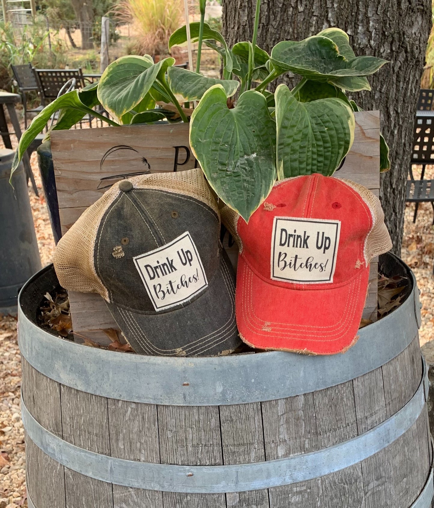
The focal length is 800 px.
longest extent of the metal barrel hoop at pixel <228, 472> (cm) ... 54.2
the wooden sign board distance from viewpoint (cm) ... 129.8
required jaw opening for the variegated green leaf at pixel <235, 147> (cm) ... 11.8
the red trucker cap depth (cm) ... 119.6
